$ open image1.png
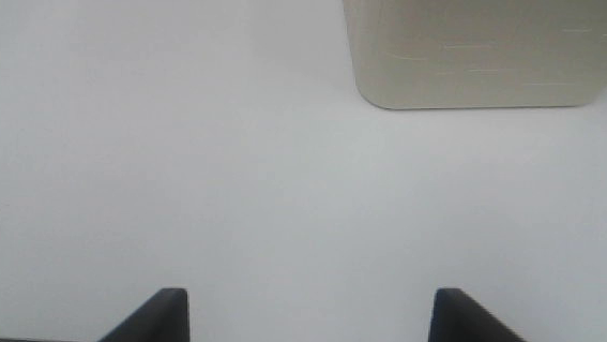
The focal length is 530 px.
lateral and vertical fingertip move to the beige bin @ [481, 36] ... 0.13 m to the right, then 0.04 m up
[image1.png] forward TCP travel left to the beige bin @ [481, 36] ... 0.29 m
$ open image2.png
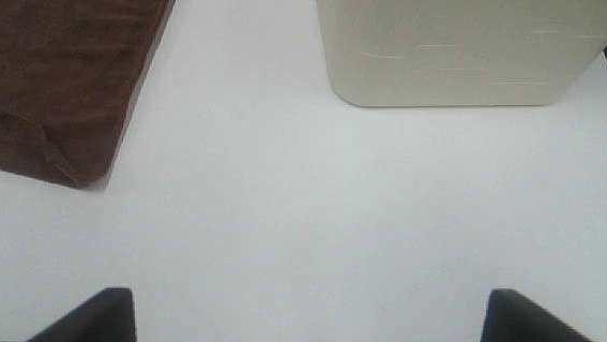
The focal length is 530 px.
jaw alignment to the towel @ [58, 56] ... 0.21 m to the left, then 0.01 m up
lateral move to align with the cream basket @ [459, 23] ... 0.11 m to the right
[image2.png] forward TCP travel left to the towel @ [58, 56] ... 0.38 m
